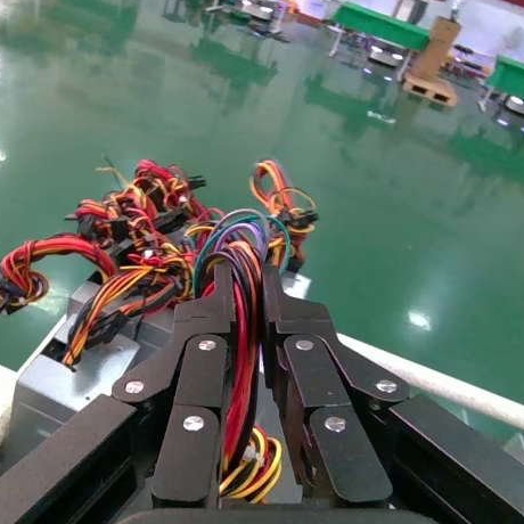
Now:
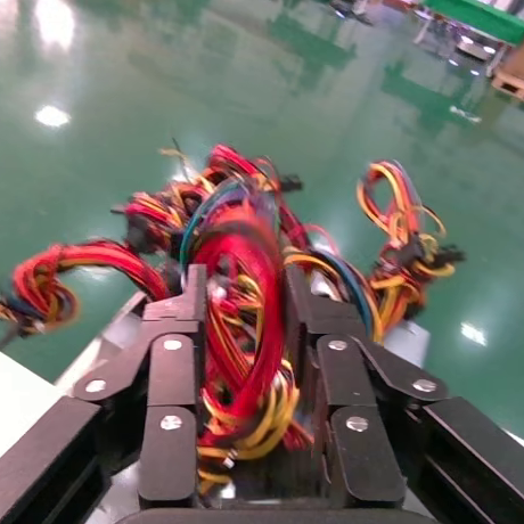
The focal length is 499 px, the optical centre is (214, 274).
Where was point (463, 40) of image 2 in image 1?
[373, 50]
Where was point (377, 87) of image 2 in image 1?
[300, 99]
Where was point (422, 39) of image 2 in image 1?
[336, 51]
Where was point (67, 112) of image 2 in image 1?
[3, 149]
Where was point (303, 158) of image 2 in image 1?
[237, 171]
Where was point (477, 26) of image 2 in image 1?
[383, 36]
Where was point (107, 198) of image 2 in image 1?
[55, 226]
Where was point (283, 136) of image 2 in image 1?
[216, 152]
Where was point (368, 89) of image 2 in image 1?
[291, 102]
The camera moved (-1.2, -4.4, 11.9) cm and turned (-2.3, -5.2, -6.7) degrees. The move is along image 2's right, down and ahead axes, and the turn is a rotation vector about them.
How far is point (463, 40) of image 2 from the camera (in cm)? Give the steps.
In image 1: (373, 50)
Lens distortion: small
Without the rotation = (373, 50) rotated by (2.3, 5.2, 6.7) degrees = (456, 41)
Disparity in x = 456 − 463 = -7 px, too small to triangulate
Depth by eye ≈ 443.7 cm
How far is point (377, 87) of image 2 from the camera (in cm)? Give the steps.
In image 1: (300, 99)
Lens distortion: small
Without the rotation = (300, 99) rotated by (2.3, 5.2, 6.7) degrees = (371, 86)
Disparity in x = 371 − 377 = -6 px, too small to triangulate
Depth by eye ≈ 341.6 cm
